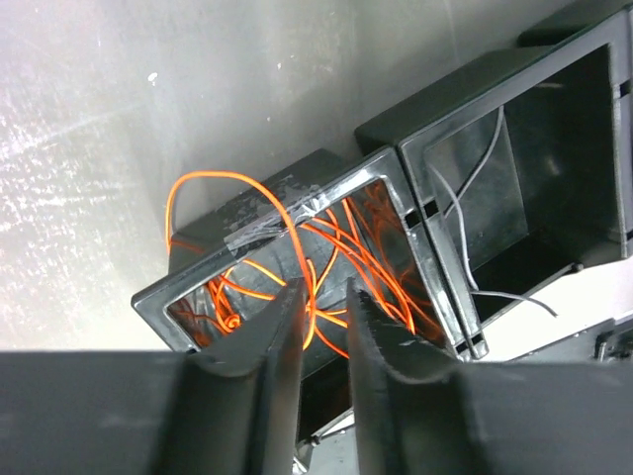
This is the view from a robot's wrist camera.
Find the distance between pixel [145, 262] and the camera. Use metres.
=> 0.219 metres from the camera.
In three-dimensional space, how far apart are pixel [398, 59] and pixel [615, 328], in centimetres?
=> I'd say 36.8 centimetres.
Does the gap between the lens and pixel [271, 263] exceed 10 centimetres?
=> yes
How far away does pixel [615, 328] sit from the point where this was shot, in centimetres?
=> I'd estimate 39.4 centimetres.
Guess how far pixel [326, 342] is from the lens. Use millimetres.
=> Close to 273 millimetres.
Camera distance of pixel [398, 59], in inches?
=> I'd say 8.7 inches.
